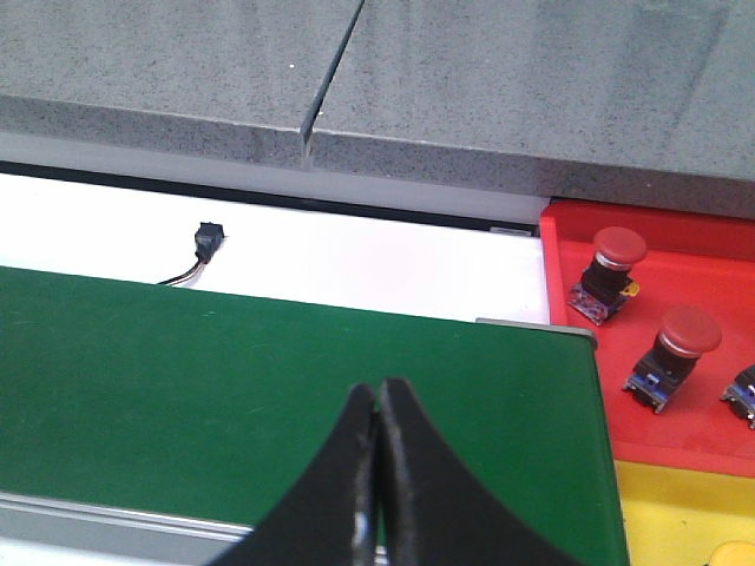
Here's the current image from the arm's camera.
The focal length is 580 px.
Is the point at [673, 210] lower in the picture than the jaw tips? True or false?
False.
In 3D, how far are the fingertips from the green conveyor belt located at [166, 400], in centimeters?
25.4 cm away.
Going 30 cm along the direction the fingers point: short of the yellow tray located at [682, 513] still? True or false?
false
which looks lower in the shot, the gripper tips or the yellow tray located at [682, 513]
In the shot, the yellow tray located at [682, 513] appears lower than the gripper tips.
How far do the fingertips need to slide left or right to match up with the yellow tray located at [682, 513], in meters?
Just about 0.189 m right.
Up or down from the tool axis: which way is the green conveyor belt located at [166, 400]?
Go down.
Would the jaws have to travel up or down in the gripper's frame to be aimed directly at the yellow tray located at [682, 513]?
Move down.
